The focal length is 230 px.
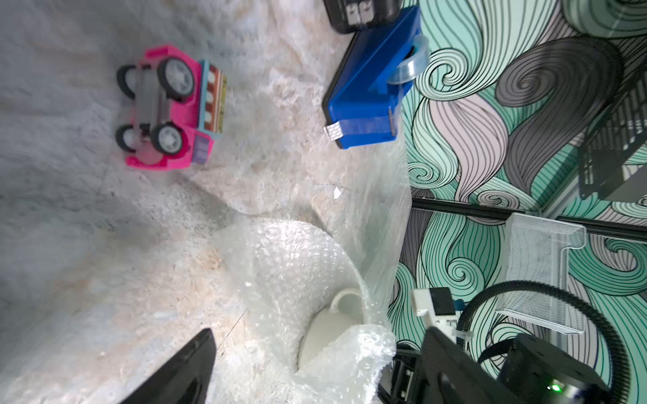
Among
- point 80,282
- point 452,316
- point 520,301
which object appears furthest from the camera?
point 520,301

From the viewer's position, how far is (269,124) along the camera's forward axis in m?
0.175

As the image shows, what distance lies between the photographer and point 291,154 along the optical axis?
0.662 ft

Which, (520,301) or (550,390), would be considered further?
(520,301)

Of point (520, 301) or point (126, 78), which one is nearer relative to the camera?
point (126, 78)

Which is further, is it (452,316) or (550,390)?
(452,316)

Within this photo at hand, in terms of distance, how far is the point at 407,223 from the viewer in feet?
2.759

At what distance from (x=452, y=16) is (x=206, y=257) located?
20.35 inches

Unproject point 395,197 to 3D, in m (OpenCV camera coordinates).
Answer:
(0.188, -0.013, 0.567)

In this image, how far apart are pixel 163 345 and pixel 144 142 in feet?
0.333

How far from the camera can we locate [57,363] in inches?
3.45

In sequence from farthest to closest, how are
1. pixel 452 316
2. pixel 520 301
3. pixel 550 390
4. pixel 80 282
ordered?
pixel 520 301
pixel 452 316
pixel 550 390
pixel 80 282

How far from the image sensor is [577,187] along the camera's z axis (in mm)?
557

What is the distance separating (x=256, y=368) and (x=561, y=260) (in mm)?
833

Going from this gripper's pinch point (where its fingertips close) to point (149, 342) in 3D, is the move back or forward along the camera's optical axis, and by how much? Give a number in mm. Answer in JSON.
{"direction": "forward", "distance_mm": 21}

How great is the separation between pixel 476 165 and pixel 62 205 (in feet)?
2.585

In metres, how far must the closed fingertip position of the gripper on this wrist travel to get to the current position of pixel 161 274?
0.087

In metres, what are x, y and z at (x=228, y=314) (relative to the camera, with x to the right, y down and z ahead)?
(-0.065, 0.073, 0.161)

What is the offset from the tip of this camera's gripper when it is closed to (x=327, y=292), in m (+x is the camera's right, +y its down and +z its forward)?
(0.008, 0.050, 0.179)

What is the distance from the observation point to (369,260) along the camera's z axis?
0.447 meters

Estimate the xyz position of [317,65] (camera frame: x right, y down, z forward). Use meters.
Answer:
(-0.002, -0.124, 0.216)

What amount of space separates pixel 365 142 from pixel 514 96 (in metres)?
0.443

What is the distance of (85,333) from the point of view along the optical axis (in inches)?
3.69

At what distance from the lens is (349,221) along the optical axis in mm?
335

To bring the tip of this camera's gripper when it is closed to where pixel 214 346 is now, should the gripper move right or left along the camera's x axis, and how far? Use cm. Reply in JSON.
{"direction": "left", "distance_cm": 4.4}

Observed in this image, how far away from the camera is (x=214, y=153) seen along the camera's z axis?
0.137 m

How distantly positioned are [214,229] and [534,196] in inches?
34.69
